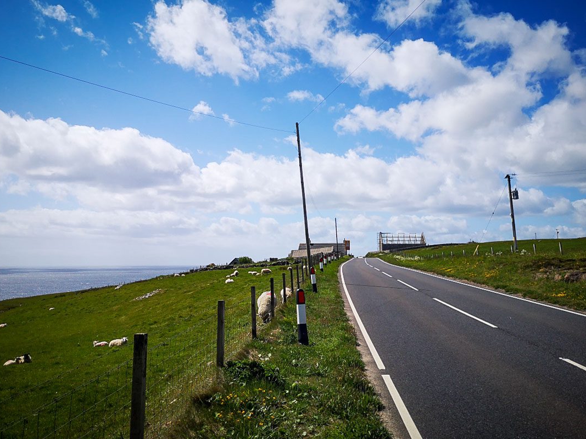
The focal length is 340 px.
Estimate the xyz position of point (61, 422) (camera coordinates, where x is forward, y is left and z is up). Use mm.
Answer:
(10395, 6962, -6134)

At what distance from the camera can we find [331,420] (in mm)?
4588

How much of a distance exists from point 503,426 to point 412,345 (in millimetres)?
3682

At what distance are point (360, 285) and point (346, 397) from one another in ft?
52.7

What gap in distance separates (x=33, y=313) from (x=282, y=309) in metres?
39.7

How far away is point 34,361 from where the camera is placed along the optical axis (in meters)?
18.3

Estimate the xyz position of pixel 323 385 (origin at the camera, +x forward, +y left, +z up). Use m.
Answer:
(5.72, -0.51, -2.78)

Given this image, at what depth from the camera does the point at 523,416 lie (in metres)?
4.48

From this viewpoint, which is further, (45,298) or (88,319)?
(45,298)

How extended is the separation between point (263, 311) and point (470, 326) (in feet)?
23.2

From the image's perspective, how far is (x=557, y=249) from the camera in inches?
1367

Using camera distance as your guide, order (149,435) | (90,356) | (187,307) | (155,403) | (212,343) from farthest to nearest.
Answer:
(187,307) > (90,356) > (212,343) > (155,403) > (149,435)

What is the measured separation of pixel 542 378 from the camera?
5696mm

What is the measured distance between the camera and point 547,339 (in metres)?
7.90

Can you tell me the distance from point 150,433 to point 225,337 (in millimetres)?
5801

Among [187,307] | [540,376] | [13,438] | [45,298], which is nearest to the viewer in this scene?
[540,376]

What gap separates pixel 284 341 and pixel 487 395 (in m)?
4.72

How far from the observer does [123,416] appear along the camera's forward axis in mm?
9437

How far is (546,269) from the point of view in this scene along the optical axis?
62.9 ft

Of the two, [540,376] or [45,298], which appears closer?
[540,376]

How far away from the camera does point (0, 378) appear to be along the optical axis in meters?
15.9

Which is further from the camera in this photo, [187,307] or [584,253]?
[187,307]

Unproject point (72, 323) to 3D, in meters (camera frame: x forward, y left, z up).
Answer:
(29.40, 18.80, -8.92)
